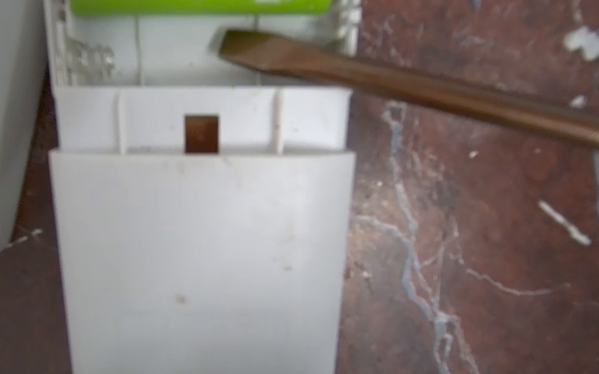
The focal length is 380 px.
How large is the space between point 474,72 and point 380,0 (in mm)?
24

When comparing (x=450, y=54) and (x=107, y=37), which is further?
(x=450, y=54)

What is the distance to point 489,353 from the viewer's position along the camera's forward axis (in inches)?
4.15

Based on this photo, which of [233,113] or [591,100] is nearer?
[233,113]

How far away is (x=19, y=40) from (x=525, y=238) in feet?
0.365

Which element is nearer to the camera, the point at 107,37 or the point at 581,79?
the point at 107,37

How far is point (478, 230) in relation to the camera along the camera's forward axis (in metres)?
0.098

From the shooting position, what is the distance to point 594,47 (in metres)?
0.096

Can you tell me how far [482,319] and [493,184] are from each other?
3.1 cm

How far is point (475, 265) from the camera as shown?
10.0cm

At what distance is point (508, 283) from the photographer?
0.337ft

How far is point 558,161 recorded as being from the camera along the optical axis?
9.9 cm

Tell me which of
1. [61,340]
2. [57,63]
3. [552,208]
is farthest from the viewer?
[552,208]

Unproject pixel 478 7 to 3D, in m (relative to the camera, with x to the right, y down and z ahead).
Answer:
(0.034, -0.034, 0.089)

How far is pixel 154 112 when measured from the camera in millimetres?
61

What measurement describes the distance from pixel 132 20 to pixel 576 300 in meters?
0.115

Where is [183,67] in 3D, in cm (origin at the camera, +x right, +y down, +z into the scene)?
(-2.1, -2.0, 6.7)

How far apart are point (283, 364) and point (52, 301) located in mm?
55

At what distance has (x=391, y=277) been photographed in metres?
0.096

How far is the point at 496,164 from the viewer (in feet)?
0.316

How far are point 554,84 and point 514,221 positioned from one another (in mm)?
28

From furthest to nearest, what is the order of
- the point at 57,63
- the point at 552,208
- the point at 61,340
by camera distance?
the point at 552,208
the point at 61,340
the point at 57,63

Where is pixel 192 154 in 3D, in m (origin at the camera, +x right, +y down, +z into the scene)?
(-0.019, -0.005, 0.064)
